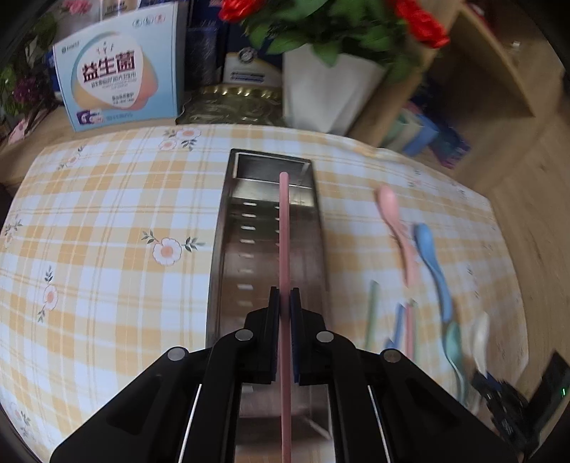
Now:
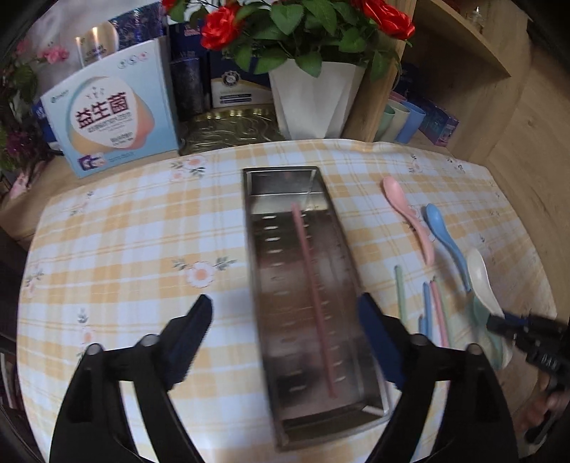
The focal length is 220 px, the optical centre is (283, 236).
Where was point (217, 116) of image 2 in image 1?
[225, 92]
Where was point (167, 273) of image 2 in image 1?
[134, 244]
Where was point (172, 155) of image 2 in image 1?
[169, 122]
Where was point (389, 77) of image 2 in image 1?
[409, 85]
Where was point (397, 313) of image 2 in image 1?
[364, 332]
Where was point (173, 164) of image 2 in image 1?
[167, 132]
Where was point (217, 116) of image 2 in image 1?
[224, 91]
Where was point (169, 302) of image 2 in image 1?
[131, 275]
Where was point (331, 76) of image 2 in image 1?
[347, 70]
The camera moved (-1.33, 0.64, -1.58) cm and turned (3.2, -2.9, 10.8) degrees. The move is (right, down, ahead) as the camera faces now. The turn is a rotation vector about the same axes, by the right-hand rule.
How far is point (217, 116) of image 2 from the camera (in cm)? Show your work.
Same point in image 1: (224, 91)
Lens distortion: too large to triangulate
Estimated depth ≈ 45.7 cm
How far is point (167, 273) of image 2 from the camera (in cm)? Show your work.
Same point in image 1: (134, 244)
Lens distortion: too large to triangulate
Estimated depth ≈ 21.2 cm
